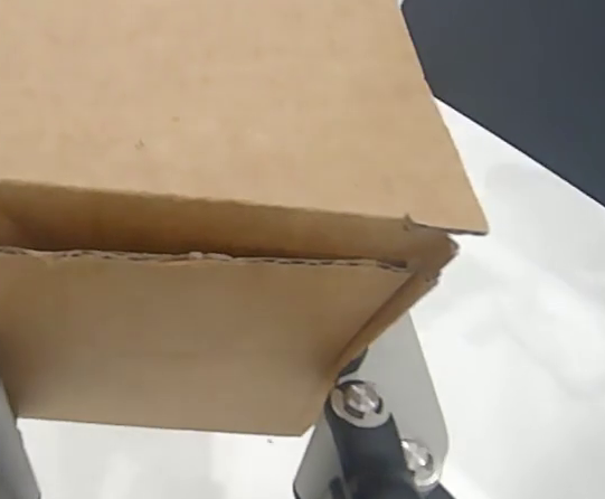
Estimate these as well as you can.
[request] Along the viewing direction, how far away is the surface at column 500, row 201?
a. 0.16 m
b. 0.31 m
c. 0.22 m
d. 0.44 m
[reply] d
[request] Relative to the camera, is the carton at column 181, row 172 farther off than the surface at column 530, row 420?
a. Yes
b. No
[reply] b
[request] What's the depth of the surface at column 413, row 131 in this frame?
a. 0.09 m
b. 0.05 m
[reply] a
[request] Tell me which of the surface at column 444, row 1 and the surface at column 262, row 90 sits nearer to the lens.
a. the surface at column 262, row 90
b. the surface at column 444, row 1
[reply] a
